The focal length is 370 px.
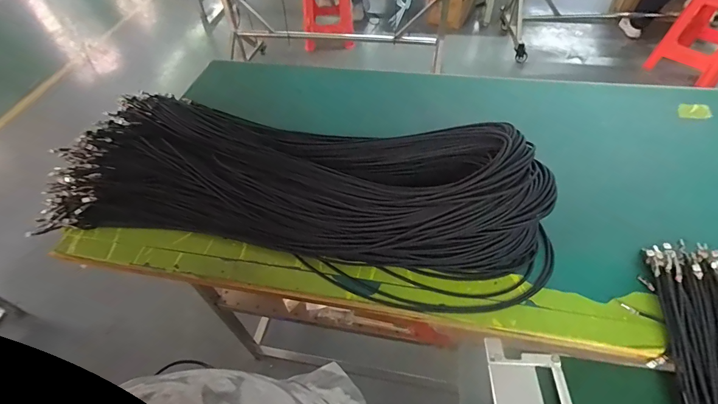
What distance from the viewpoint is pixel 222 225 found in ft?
2.04

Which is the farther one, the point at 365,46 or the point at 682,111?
the point at 365,46

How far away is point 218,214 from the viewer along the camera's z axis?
2.033 ft

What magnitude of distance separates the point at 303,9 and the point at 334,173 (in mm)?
1950

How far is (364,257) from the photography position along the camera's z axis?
1.717 ft

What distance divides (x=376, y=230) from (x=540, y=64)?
82.64 inches

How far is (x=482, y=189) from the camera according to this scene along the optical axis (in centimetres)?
45.9

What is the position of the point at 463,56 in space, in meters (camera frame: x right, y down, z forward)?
(0.721, -1.003, 2.553)

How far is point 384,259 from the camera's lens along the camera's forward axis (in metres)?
0.52

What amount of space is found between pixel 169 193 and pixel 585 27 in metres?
2.69

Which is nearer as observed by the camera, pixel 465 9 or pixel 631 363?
pixel 631 363

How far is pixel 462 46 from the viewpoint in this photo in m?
2.50

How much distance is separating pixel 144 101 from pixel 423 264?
590 millimetres

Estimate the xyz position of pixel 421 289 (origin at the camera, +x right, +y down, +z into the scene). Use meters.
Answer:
(0.088, 0.123, 0.520)

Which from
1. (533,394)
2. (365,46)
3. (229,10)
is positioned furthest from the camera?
(365,46)

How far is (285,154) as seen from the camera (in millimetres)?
636

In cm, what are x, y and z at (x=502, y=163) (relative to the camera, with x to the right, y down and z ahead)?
(17.8, -4.8, 45.9)

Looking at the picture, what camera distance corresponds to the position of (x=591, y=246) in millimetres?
600

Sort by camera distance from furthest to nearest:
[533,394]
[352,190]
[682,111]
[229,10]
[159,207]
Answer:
[229,10], [682,111], [159,207], [352,190], [533,394]

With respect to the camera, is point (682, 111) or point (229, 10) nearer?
point (682, 111)

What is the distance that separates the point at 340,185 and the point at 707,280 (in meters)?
0.50

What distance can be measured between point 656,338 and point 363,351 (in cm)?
97.0

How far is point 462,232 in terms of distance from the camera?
0.47m
